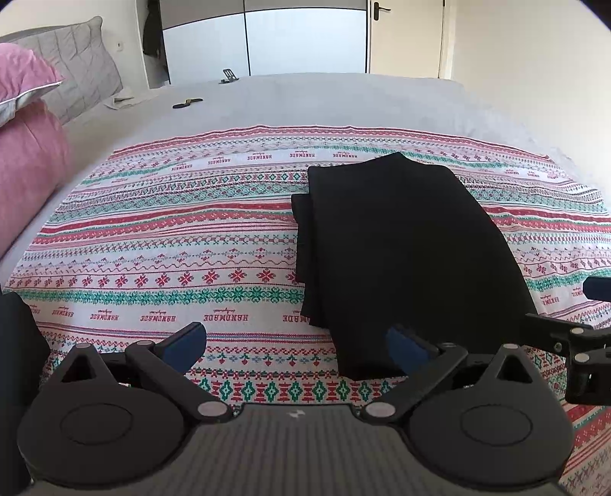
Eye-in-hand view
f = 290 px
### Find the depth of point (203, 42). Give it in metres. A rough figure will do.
Approximately 1.58 m.

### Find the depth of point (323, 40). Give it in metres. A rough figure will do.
Approximately 1.60 m.

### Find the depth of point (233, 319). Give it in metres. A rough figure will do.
Approximately 0.23 m.

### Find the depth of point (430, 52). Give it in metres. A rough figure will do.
Approximately 1.89 m.

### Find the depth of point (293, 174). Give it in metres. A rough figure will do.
Approximately 0.39 m.

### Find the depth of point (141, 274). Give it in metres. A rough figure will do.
Approximately 0.27 m.

